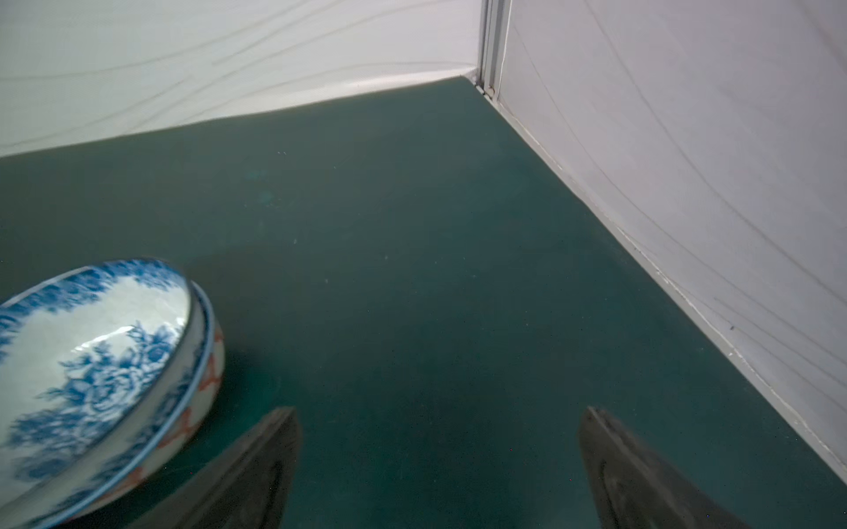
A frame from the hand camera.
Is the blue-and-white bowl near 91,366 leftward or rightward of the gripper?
My answer: left.
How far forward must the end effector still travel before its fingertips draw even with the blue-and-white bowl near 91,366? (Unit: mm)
Approx. 66 millimetres.
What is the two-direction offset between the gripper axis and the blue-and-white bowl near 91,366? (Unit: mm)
Shift 202 millimetres left and 41 millimetres down.
